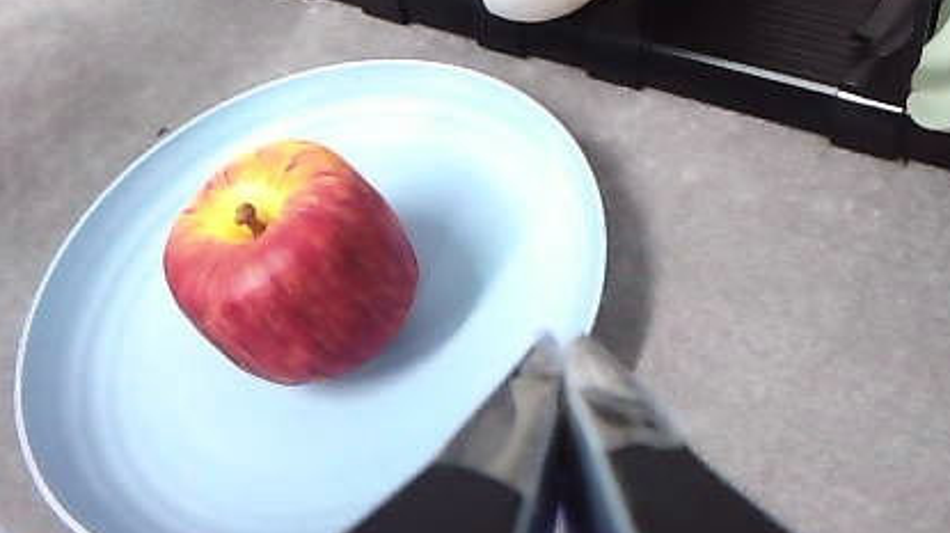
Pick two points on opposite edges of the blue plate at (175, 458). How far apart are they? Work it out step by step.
Real span ~ 19.6 cm
Opposite edges: (52, 504), (532, 103)
Apparent span = sqrt((532 - 52)**2 + (504 - 103)**2) = 625 px
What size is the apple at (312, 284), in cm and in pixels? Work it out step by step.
Real span ~ 7.3 cm
Opposite edges: (208, 180), (379, 352)
Apparent span = sqrt((379 - 208)**2 + (352 - 180)**2) = 243 px
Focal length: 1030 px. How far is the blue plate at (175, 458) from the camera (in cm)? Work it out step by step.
Depth = focal length * real span / apparent span = 1030 * 19.6 / 625 = 32.3 cm
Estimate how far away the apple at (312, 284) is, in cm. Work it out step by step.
Depth = focal length * real span / apparent span = 1030 * 7.3 / 243 = 30.9 cm
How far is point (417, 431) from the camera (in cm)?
31.8
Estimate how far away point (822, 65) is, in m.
0.383
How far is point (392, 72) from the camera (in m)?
0.398
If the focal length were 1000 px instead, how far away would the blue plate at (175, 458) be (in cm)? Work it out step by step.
Depth = focal length * real span / apparent span = 1000 * 19.6 / 625 = 31.4 cm
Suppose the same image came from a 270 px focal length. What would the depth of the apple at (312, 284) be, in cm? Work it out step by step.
Depth = focal length * real span / apparent span = 270 * 7.3 / 243 = 8.1 cm
